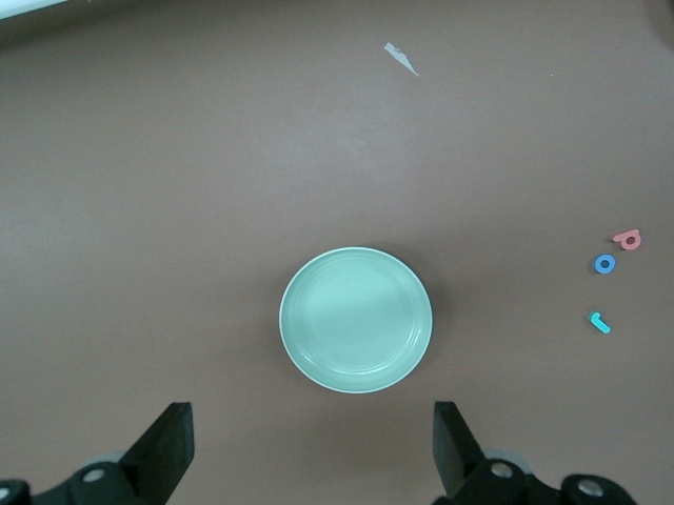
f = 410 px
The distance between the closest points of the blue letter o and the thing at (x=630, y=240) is 1.5 centimetres.
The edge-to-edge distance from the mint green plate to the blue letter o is 21.8 centimetres.
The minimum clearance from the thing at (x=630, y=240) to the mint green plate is 24.3 centimetres.
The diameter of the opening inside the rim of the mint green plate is 18.6 centimetres.
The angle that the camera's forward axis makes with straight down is 9 deg.
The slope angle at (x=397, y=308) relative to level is 4 deg.
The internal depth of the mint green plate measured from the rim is 2.0 centimetres.
